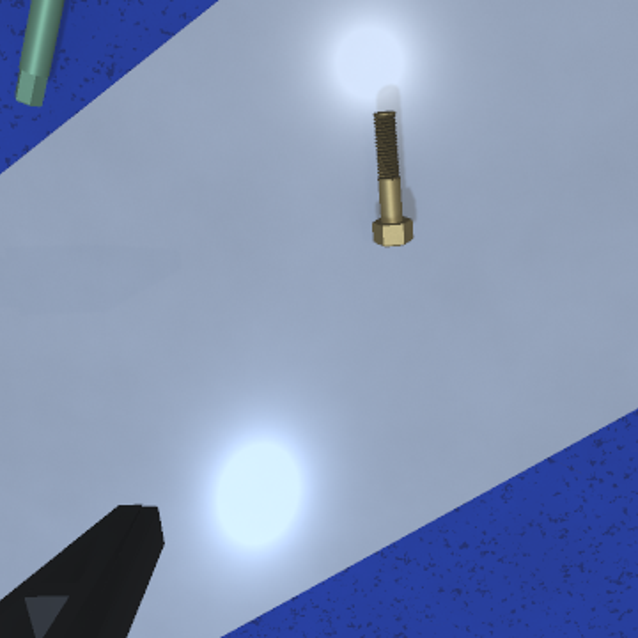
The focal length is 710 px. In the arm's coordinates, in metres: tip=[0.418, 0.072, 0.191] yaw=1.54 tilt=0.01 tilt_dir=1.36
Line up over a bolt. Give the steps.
Bolt: at (389, 186)
Going straight down, the gripper lands at: (380, 225)
Offset right in the picture: about 0.004 m
Offset up in the picture: about 0.013 m
Picture right, in the arm's axes = (cos(yaw), sin(yaw)) = (cos(1.54), sin(1.54)) = (0.031, 1.000)
Picture up, in the arm's axes = (-sin(yaw), cos(yaw)) = (-1.000, 0.031)
Move = offset right * picture right + offset up * picture up = 0.004 * (0.031, 1.000) + 0.013 * (-1.000, 0.031) = (-0.013, 0.004) m
Target = tip + move = (0.418, 0.072) + (-0.013, 0.004) = (0.405, 0.076) m
Length of the move = sqrt((-0.013)^2 + 0.004^2) = 0.014 m
Lined up before moving (within 0.02 m)? 0.014 < 0.02, so yes
